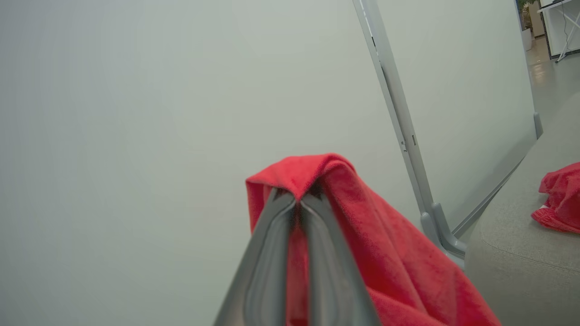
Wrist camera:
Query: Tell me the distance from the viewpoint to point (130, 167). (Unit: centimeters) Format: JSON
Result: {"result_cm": 37.3}
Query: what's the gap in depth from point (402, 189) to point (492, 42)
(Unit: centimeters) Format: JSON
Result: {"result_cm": 17.7}
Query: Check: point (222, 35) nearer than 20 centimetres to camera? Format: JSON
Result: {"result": false}
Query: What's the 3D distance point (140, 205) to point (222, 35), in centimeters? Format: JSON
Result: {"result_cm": 34.8}
